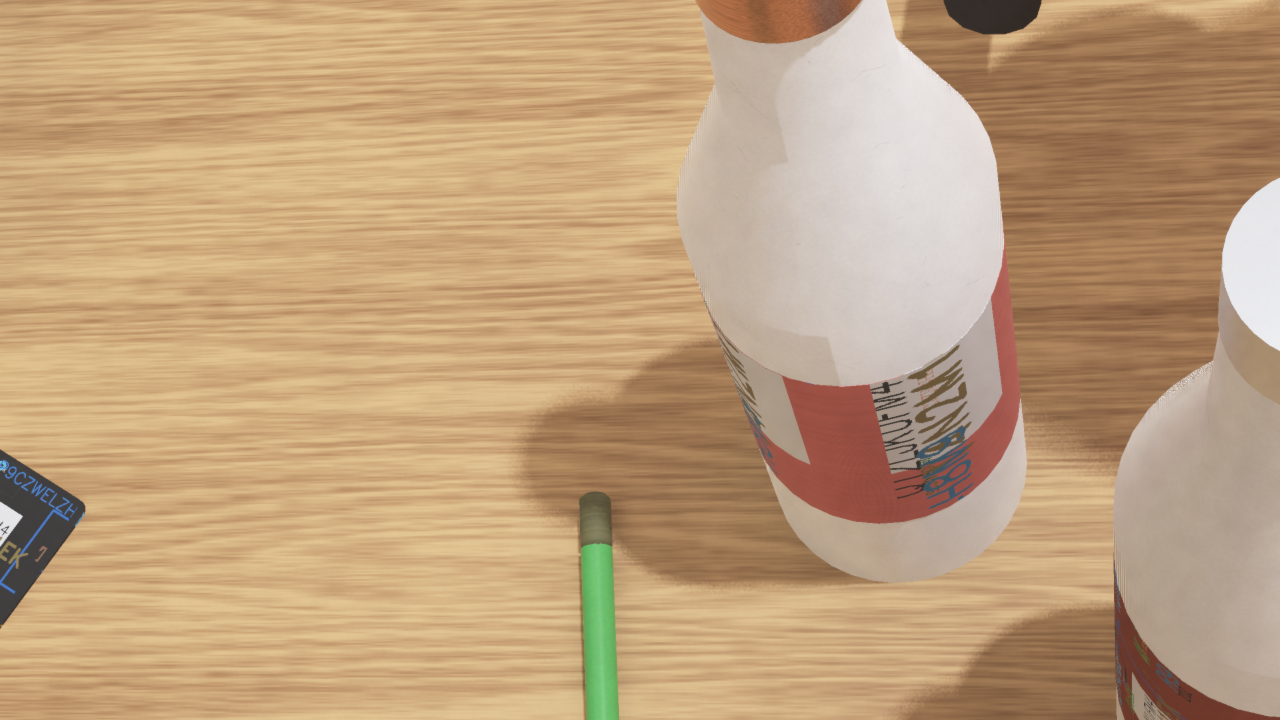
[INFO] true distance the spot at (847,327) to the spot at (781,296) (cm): 1.3
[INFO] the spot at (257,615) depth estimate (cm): 58.2
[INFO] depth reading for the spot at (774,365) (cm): 45.3
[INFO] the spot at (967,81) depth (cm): 60.6
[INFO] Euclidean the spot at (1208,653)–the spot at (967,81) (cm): 24.3
